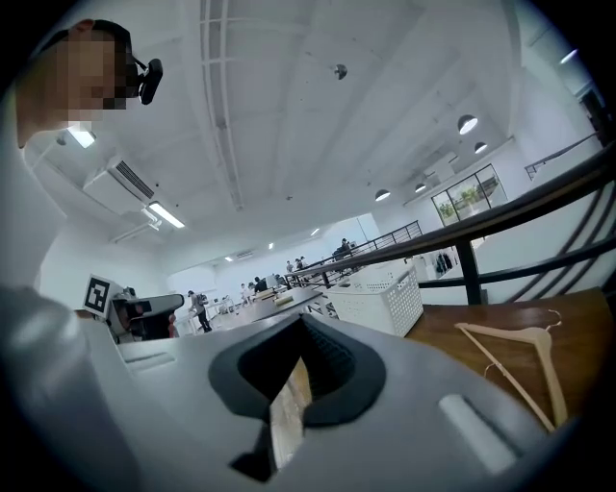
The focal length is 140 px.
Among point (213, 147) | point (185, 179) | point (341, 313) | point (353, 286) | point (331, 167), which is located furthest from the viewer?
point (331, 167)

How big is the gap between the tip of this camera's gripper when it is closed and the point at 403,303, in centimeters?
48.4

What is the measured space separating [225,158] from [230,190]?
37.87 inches

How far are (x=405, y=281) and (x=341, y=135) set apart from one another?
3.769 metres

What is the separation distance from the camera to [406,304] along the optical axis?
418 millimetres

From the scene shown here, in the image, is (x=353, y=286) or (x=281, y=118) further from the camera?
(x=281, y=118)

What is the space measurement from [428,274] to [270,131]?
30.375ft

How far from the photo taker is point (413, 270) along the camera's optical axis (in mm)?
466

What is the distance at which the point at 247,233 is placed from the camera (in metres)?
4.274

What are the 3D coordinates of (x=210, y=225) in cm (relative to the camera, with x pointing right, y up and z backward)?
(-284.9, 51.3, -396.8)

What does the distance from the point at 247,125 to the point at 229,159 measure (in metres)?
0.763

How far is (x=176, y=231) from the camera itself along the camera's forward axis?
365.8cm

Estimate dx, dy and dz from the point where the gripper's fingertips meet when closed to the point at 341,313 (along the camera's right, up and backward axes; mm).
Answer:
(177, -276, -508)

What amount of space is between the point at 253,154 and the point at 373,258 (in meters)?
3.143

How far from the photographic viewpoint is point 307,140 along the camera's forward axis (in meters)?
2.915

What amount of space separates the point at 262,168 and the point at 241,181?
63.3cm

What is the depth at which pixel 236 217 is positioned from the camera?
4216mm

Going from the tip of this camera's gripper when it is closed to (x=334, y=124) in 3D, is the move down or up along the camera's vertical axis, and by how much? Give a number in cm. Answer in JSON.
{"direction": "up", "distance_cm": 263.5}

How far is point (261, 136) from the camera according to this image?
7.916 ft

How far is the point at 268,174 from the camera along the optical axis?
3.573 m

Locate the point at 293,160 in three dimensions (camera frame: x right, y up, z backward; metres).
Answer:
(-0.278, 2.078, -3.421)

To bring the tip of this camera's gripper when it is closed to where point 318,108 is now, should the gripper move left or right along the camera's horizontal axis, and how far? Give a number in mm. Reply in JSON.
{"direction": "right", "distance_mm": 273}

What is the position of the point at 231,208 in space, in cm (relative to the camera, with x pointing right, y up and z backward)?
(-217.9, 102.9, -405.0)

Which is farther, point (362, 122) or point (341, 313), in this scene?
point (362, 122)

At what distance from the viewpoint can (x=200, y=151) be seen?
199.2 cm

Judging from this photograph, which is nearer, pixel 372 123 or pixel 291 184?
pixel 372 123

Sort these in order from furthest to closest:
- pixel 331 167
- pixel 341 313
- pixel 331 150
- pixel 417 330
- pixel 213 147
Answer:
pixel 331 167
pixel 331 150
pixel 213 147
pixel 341 313
pixel 417 330
